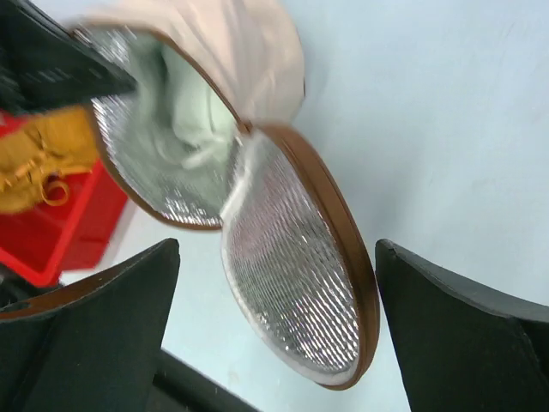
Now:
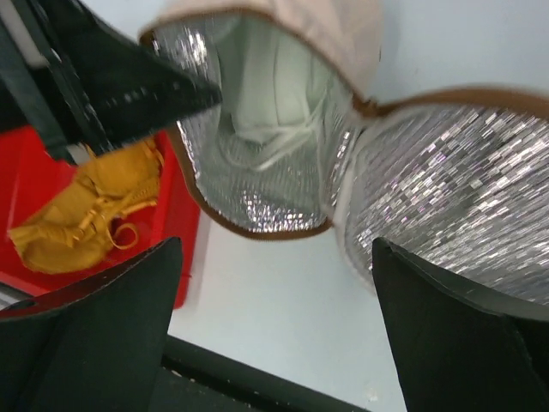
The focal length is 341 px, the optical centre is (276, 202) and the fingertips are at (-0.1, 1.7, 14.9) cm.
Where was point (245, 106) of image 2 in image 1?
[183, 111]
